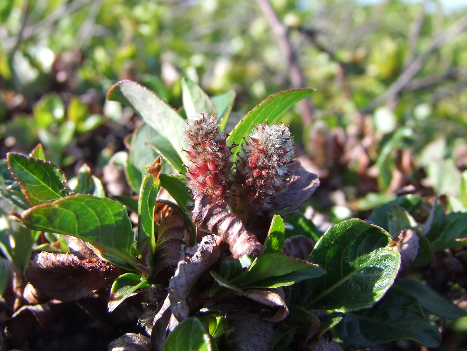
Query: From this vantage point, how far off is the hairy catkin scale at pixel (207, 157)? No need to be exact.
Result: 10 centimetres
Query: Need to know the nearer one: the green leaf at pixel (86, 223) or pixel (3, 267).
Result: The green leaf at pixel (86, 223)
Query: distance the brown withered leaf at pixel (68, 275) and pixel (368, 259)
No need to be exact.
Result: 6 centimetres
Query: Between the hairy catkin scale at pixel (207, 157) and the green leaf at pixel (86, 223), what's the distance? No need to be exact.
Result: 3 centimetres
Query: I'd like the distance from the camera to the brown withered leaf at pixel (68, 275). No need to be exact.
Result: 11 centimetres
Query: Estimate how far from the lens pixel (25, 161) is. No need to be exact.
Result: 11 centimetres
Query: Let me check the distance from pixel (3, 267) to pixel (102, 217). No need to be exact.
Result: 4 centimetres
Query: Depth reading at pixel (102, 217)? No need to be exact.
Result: 10 centimetres
